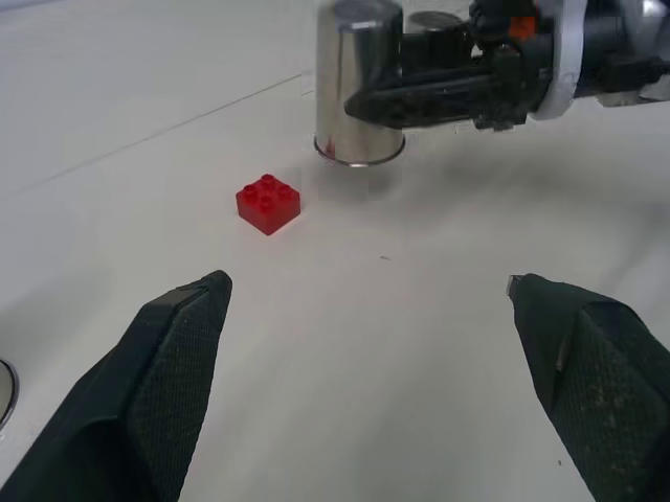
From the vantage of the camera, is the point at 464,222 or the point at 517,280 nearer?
the point at 517,280

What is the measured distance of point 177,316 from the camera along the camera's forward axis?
0.241ft

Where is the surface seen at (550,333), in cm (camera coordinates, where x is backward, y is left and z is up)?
(-8.2, -4.3, -1.6)

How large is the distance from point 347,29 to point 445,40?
8.2cm

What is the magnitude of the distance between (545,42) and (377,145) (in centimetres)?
10.0

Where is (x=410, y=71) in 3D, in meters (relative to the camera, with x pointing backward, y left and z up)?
(-0.271, -0.050, 0.120)

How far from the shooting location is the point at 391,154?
0.257m

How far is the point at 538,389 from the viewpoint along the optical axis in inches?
3.41

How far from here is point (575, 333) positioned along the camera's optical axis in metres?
0.074

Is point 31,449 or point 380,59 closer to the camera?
point 31,449

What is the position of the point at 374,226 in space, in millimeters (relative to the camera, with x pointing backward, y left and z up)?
(-285, -27, 18)

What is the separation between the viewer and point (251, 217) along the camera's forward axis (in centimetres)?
27.9

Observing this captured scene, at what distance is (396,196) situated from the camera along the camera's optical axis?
30.5 cm

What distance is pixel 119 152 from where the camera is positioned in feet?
1.103

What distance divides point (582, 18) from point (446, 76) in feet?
0.219

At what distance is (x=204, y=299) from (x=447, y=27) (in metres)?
0.250

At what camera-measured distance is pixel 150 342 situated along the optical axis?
0.220 ft

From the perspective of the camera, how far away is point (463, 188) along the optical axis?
0.311 m

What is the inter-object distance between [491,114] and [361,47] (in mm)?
76

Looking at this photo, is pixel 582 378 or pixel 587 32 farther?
pixel 587 32

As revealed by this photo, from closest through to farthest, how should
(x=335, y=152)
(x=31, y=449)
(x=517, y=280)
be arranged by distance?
(x=31, y=449) < (x=517, y=280) < (x=335, y=152)

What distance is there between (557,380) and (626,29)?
0.678 feet

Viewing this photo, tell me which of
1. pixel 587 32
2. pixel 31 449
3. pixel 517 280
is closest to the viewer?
pixel 31 449
